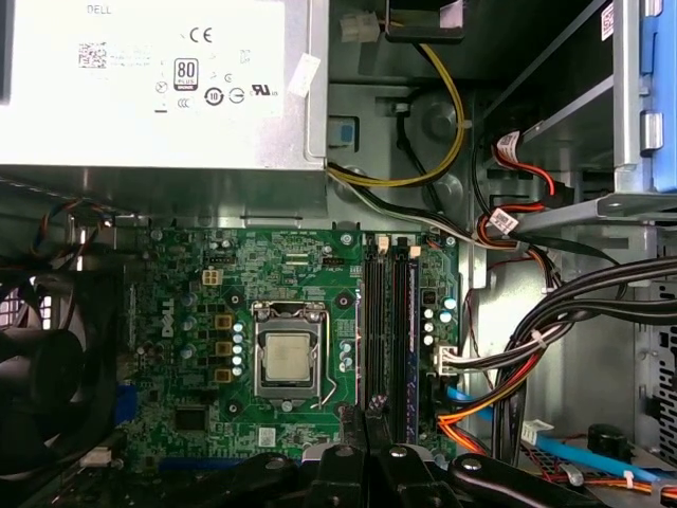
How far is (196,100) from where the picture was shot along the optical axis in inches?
5.93

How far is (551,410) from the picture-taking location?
0.309 m

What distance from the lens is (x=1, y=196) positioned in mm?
193

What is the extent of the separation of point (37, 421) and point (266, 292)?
0.144 meters

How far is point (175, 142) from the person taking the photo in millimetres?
150

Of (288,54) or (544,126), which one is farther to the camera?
(544,126)

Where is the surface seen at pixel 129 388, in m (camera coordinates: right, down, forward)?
(-0.143, 0.089, 0.283)

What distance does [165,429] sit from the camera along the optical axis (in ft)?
0.941

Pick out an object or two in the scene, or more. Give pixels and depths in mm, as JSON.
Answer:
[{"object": "processor socket", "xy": [288, 355], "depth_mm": 284}, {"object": "dark-blue stick", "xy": [412, 319], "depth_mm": 278}]

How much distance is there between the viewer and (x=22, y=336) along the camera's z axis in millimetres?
177

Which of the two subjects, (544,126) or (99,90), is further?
(544,126)

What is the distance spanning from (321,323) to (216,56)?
0.183 metres

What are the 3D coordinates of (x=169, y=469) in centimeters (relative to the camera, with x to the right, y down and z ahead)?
(-11.5, 14.3, 28.2)

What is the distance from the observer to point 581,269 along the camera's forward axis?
24.5cm

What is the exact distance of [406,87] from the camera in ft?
1.002

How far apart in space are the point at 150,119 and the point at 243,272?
0.153 metres

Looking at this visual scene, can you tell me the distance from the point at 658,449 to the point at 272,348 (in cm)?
29.2

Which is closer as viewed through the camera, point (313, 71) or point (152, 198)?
point (313, 71)
